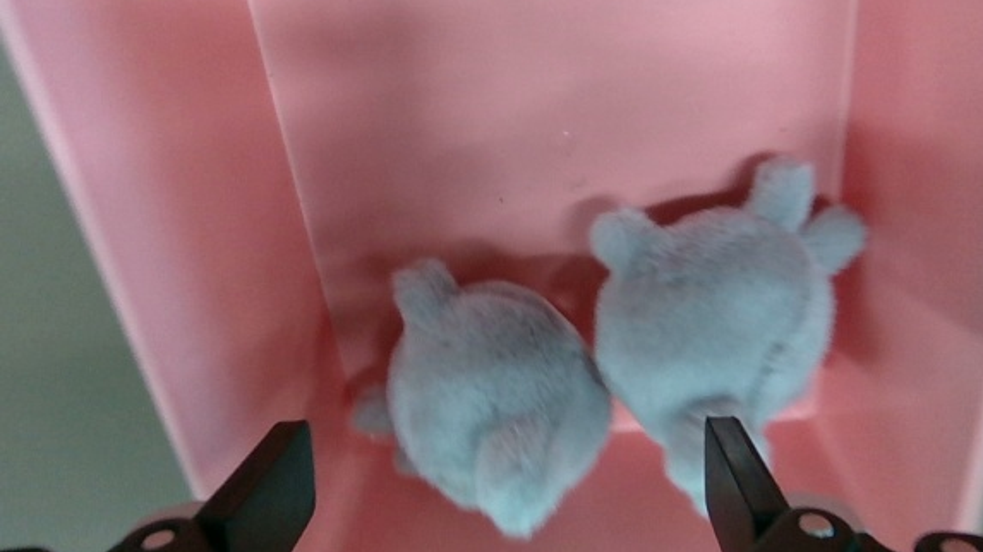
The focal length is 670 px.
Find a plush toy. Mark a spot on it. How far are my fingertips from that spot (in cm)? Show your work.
Where the fingertips would meet: pixel (509, 431), depth ≈ 16.4 cm
Plush toy: pixel (714, 314), depth ≈ 21.8 cm
Forward = object depth - fingertip depth = 21.8 - 16.4 = 5.4 cm
Right of the fingertips ≈ 6.4 cm
Down from the fingertips ≈ -1.9 cm
Total distance = √(forward² + right² + down²) = √(5.4² + 6.4² + (-1.9)²) = 8.6 cm
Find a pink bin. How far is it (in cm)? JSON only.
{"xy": [340, 28], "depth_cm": 24.0}
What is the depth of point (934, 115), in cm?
19.9
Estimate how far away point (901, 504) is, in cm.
24.3
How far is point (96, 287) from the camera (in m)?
0.282
